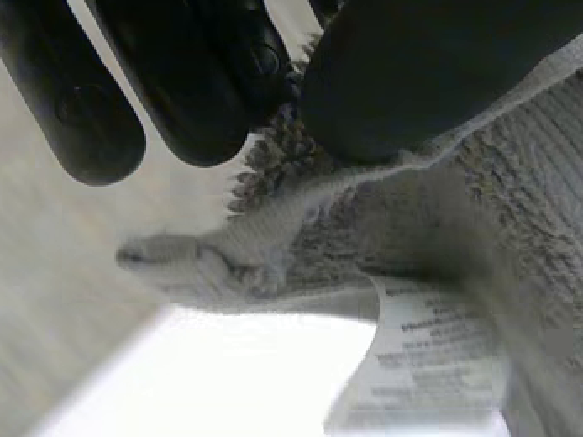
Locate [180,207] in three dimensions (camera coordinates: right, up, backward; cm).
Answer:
(-12.4, 1.3, -73.4)

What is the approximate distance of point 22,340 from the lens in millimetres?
704

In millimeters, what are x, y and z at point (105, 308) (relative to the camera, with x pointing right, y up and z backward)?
(-205, -98, -730)

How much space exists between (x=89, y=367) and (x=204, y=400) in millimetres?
204

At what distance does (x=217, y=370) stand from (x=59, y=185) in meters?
0.252

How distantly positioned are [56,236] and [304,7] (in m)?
0.370

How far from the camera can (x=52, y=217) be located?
68.4cm

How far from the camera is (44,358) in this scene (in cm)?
71.7

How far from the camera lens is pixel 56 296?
706 millimetres

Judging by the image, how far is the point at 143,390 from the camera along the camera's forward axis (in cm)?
66.6

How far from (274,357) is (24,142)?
1.081 feet

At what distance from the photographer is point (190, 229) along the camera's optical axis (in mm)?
744

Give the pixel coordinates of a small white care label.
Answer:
[412, 357]

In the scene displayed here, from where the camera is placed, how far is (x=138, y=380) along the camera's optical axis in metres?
0.688

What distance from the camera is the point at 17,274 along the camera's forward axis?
26.98 inches
